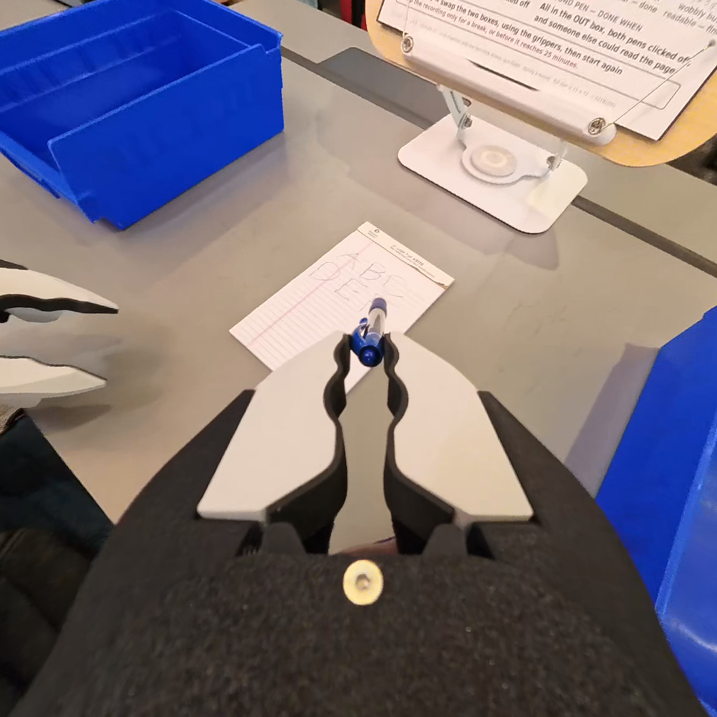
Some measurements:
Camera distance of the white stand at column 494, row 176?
Depth: 0.421 metres.
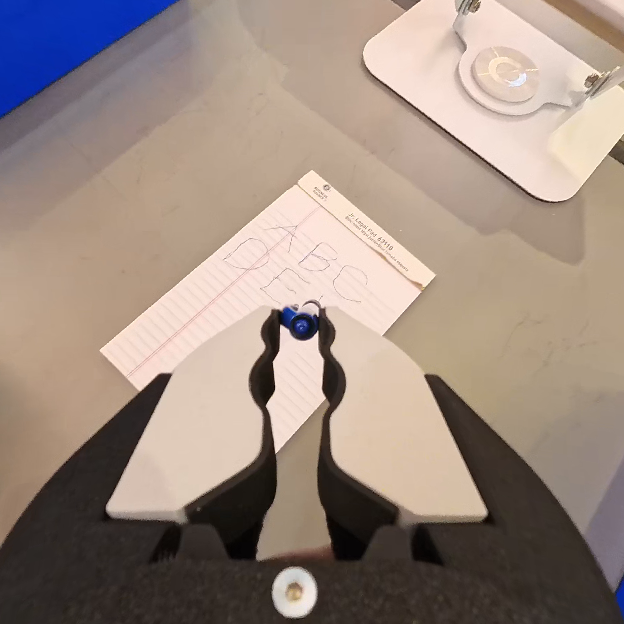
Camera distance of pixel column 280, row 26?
Depth: 0.355 metres.
